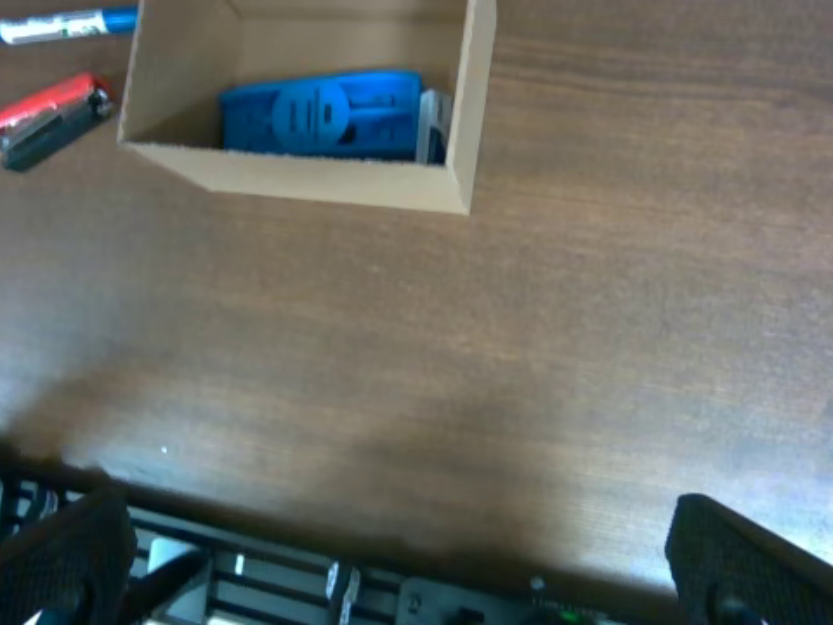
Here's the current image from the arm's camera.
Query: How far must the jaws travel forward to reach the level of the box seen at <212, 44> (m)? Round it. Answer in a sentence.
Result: In the gripper's forward direction, the gap from the tips to the box seen at <212, 44> measures 0.36 m.
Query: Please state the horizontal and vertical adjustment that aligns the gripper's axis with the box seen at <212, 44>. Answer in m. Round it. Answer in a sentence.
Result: Aligning the claw with the box seen at <212, 44> in the tool frame takes 0.14 m to the left and 0.08 m up.
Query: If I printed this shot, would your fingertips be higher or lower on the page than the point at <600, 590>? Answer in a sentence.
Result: The fingertips are higher in the shot.
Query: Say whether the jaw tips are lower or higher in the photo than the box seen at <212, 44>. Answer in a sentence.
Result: The jaw tips are lower in the photo.
